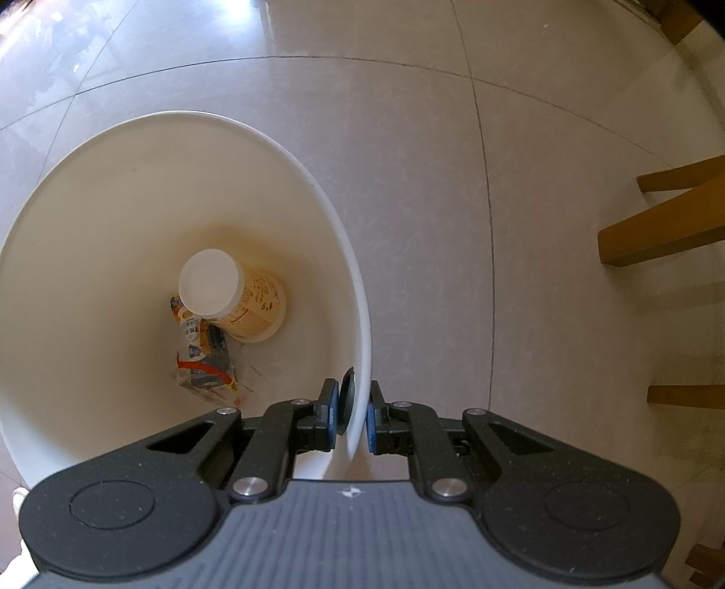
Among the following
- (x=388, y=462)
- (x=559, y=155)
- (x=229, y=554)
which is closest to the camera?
(x=229, y=554)

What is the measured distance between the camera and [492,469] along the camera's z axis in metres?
0.07

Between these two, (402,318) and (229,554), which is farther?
(402,318)

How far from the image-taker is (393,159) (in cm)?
37.5

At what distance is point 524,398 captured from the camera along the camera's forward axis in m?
0.37

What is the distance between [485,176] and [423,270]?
16.1cm

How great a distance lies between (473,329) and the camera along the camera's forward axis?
1.199 feet

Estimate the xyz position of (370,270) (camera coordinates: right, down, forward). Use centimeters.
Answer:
(0.9, -5.4, 36.0)

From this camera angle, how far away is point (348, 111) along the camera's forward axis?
1.241 feet

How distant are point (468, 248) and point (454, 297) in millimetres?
63

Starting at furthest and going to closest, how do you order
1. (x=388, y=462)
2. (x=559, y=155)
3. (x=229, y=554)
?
(x=559, y=155)
(x=388, y=462)
(x=229, y=554)

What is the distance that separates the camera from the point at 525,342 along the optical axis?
14.66 inches

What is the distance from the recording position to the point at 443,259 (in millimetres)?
369

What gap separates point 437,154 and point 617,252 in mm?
285

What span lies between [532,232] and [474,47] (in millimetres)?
354

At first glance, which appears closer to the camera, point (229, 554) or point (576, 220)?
point (229, 554)

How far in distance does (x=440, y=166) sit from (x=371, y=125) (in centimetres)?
10.3

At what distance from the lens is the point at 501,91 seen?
403 mm

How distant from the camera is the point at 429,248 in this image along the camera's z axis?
0.37 metres

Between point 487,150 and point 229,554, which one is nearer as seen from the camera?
point 229,554

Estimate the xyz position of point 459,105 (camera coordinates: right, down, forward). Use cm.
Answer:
(13.8, -30.7, 39.3)

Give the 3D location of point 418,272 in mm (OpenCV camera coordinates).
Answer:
(61, -53, 364)

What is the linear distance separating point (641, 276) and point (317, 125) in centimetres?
54.8
